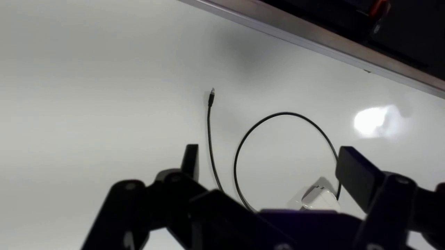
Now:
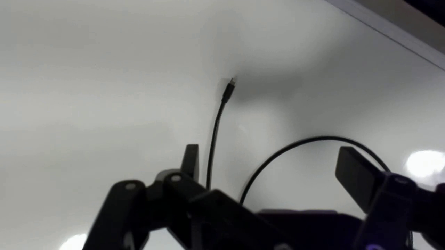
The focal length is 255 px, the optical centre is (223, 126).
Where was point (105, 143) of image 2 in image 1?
[145, 151]
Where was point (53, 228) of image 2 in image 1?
hidden
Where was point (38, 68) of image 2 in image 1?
[90, 111]
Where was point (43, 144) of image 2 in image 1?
[105, 160]
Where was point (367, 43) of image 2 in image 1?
[294, 53]
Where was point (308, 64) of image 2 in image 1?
[261, 73]
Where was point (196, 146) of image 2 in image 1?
on the gripper
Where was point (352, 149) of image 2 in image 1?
on the gripper
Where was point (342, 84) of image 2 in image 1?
[284, 81]
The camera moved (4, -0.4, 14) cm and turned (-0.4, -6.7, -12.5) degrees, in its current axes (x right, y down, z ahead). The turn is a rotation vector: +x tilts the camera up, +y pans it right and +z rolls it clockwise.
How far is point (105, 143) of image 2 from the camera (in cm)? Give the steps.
In image 1: (145, 151)
Lens distortion: small
Corrected for the turn = (145, 151) rotated by (0.4, 6.7, 12.5) degrees = (173, 135)
Parallax in x = 173 - 105 = 68 px
Pixels from centre = 173 - 223 = -50 px
Depth = (focal length * move right - pixels from centre * move ahead) / parallax = (255 * 4 - (-50) * 14) / 68 = (1020 - (-700)) / 68 = 1720 / 68 = 25.3 cm
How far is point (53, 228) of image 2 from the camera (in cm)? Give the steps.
In image 1: hidden, so can't triangulate
Depth by eye ≈ 24.2 cm
